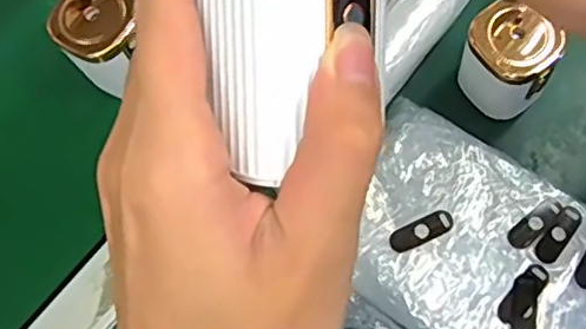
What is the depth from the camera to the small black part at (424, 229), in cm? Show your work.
Edge pixels: (390, 246), (451, 216)
Real size across the view ≈ 4.2 cm
Apparent size = √((451 - 390)² + (246 - 216)²) = 68 px
Focal length ≈ 680 px
Depth = focal length · real size / apparent size = 680 · 4.2 / 68 = 42.0 cm
